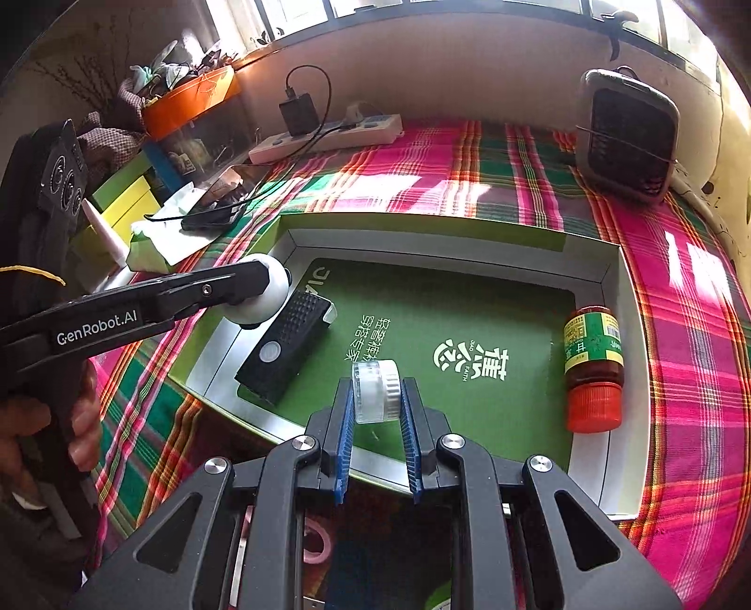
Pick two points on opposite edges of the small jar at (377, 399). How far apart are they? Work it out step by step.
Physical size ≈ 2.7 cm
Opposite edges: (374, 360), (379, 423)
Size in the image = sqrt((379 - 374)^2 + (423 - 360)^2) = 63 px
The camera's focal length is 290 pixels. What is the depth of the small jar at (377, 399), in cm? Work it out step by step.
Depth = focal length * physical size / size in the image = 290 * 2.7 / 63 = 12.4 cm
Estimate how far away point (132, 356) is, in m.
0.21
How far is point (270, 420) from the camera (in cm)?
14.7
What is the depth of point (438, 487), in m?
0.07
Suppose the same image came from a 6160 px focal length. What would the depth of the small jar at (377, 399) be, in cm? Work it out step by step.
Depth = focal length * physical size / size in the image = 6160 * 2.7 / 63 = 264.0 cm
